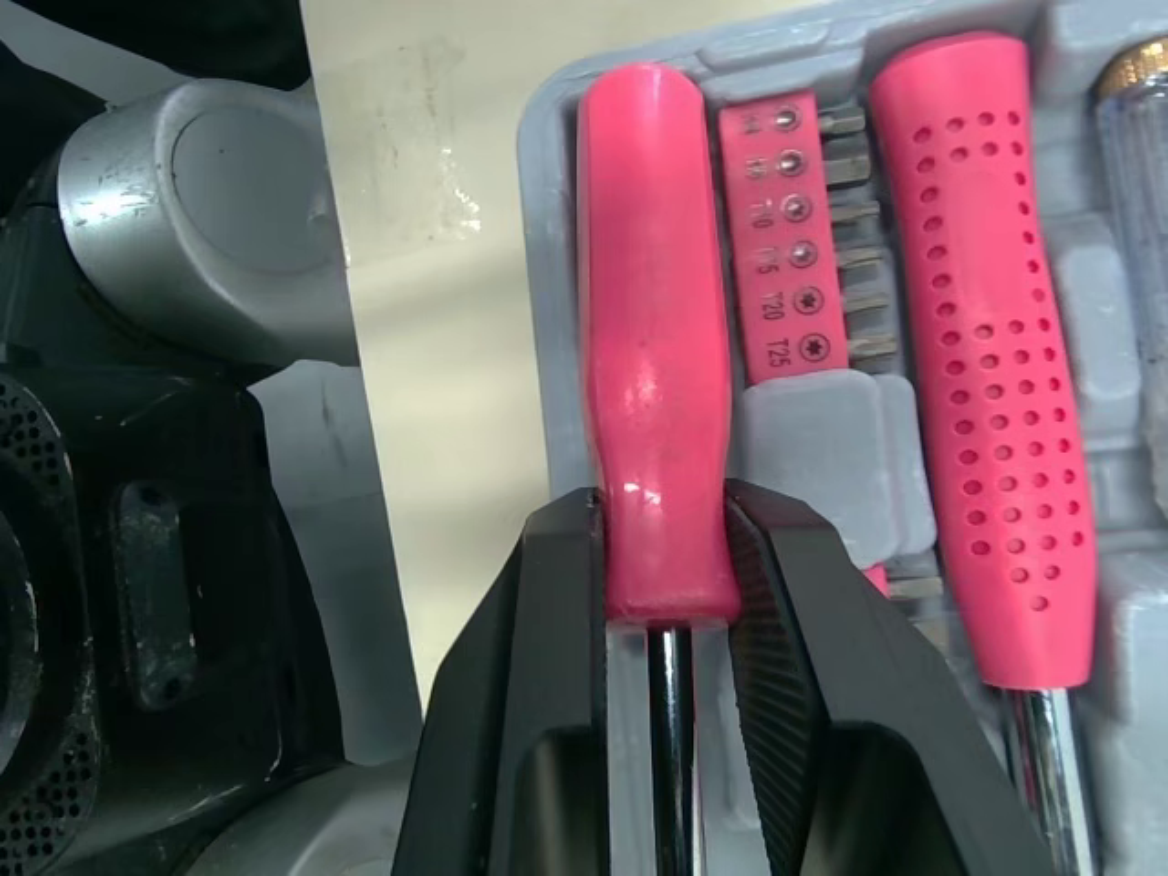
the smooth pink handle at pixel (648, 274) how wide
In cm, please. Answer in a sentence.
Measured across, the smooth pink handle at pixel (648, 274) comes to 2.1 cm.
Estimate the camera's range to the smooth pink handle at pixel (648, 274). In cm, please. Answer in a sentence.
The distance from the camera to the smooth pink handle at pixel (648, 274) is 10.0 cm.
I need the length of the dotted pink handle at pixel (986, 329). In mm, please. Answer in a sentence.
Measured along its longest side, the dotted pink handle at pixel (986, 329) is about 103 mm.
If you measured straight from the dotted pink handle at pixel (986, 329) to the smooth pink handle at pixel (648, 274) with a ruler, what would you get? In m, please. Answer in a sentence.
The actual distance between the dotted pink handle at pixel (986, 329) and the smooth pink handle at pixel (648, 274) is close to 0.055 m.
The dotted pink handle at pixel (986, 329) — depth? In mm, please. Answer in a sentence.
Measured from the camera, the dotted pink handle at pixel (986, 329) is 111 mm away.
